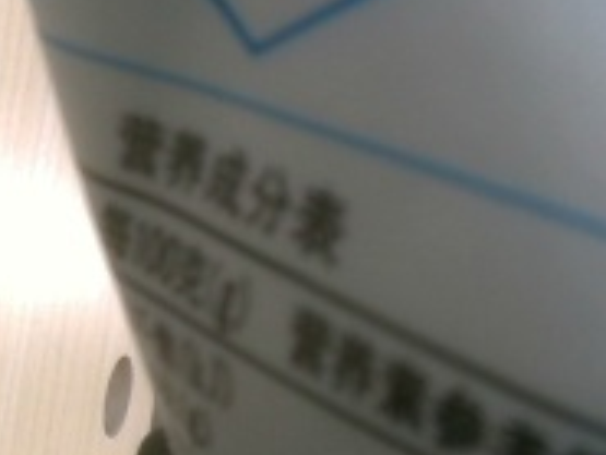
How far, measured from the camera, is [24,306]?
0.308 m

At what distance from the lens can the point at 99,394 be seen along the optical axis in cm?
40.5

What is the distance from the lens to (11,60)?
11.07 inches

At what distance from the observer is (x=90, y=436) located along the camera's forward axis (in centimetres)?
39.5

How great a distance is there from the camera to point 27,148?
300 mm

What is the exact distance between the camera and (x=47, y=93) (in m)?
0.312
